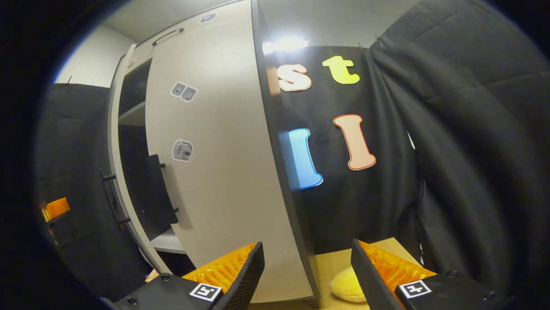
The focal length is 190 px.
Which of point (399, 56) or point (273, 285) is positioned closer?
point (273, 285)

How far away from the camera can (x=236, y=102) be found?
0.968 feet

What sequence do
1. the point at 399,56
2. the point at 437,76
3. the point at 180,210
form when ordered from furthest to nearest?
1. the point at 399,56
2. the point at 437,76
3. the point at 180,210

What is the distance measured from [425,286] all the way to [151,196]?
342mm

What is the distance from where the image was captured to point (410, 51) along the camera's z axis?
59.1 centimetres

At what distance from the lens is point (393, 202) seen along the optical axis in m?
0.74

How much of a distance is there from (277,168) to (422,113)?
0.80m

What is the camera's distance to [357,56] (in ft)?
3.17

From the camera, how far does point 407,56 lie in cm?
62.7

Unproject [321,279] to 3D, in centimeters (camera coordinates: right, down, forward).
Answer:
(15.2, 52.4, 51.1)

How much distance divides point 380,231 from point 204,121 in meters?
0.93

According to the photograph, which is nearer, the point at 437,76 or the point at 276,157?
the point at 276,157

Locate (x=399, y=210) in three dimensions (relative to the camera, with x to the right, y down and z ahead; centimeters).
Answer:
(61.5, 31.1, 71.5)

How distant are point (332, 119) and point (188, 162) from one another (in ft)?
2.37

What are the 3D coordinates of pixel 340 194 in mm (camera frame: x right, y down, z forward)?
(290, 199, 755)

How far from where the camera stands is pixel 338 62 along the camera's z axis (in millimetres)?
946

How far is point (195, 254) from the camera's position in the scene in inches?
11.52

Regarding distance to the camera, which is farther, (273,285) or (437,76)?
(437,76)

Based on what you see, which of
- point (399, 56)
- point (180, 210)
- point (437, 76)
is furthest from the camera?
point (399, 56)

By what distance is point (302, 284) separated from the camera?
0.31 m

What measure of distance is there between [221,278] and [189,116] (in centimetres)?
28.8

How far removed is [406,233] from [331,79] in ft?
3.42

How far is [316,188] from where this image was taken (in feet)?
2.47
